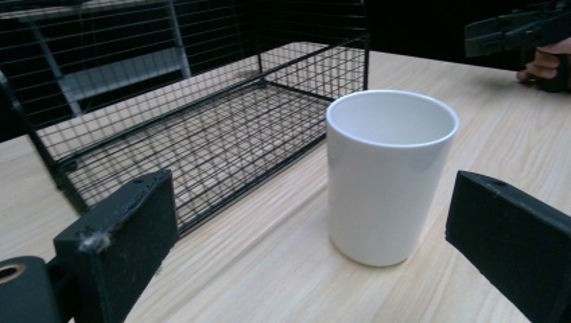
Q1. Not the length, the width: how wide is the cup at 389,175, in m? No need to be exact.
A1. Approximately 0.06 meters

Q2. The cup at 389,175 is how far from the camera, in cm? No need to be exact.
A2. Approximately 15 centimeters

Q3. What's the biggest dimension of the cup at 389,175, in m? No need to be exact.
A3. Approximately 0.12 meters

